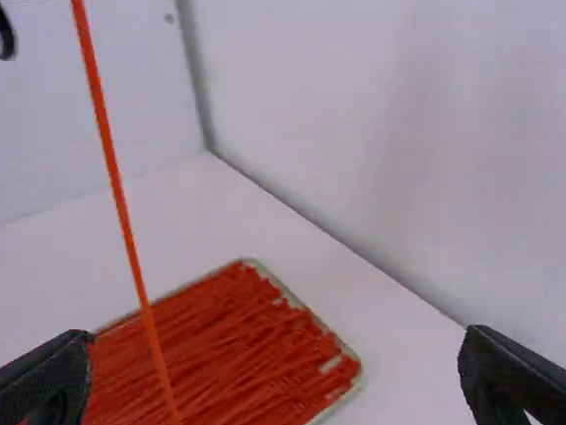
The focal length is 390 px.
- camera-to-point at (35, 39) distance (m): 0.647
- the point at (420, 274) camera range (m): 0.537
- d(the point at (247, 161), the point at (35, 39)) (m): 0.439
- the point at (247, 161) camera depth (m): 0.831
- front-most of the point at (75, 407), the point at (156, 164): point at (75, 407)
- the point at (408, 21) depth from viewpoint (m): 0.406
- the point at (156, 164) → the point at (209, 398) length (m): 0.605
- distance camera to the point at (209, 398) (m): 0.406
